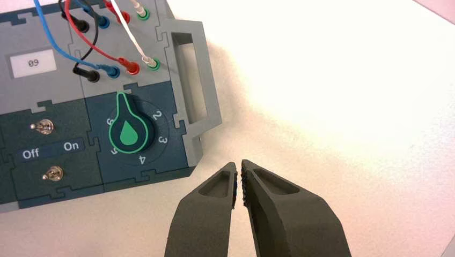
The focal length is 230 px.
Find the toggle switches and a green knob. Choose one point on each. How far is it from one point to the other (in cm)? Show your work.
Toggle switches: at (45, 127), depth: about 25.3 cm
Green knob: at (129, 131), depth: about 23.4 cm
Gap across the image: about 10.2 cm
Depth gap = 25.3 - 23.4 = 1.9 cm
Distance = sqrt(gap across the image^2 + depth gap^2) = sqrt(10.2^2 + 1.9^2) = 10.4 cm
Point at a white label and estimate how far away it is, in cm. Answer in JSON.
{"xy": [33, 63], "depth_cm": 25.3}
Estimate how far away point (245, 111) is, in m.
0.341
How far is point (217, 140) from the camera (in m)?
0.342
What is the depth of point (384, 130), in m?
0.344
